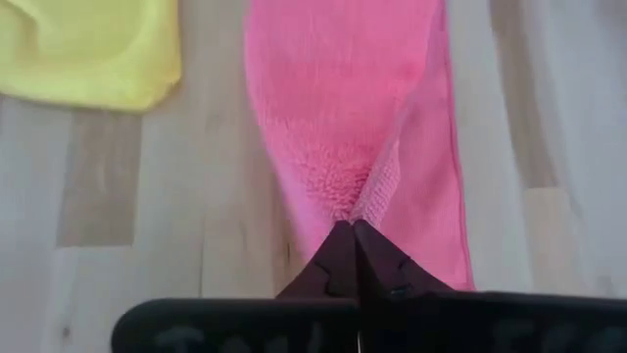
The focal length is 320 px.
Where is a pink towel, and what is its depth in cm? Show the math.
Position in the image: (347, 57)
Edges: (269, 153), (454, 135)
Apparent span = √((454 − 269)² + (153 − 135)²) = 186 px
True span ≈ 13.2 cm
Distance from the camera = focal length × true span ÷ apparent span = 320 × 13.2 ÷ 186 = 22.7 cm
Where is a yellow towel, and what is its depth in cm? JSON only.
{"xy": [90, 52], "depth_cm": 21.1}
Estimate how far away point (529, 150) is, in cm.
23.3
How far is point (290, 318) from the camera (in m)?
0.04
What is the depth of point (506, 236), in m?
0.22
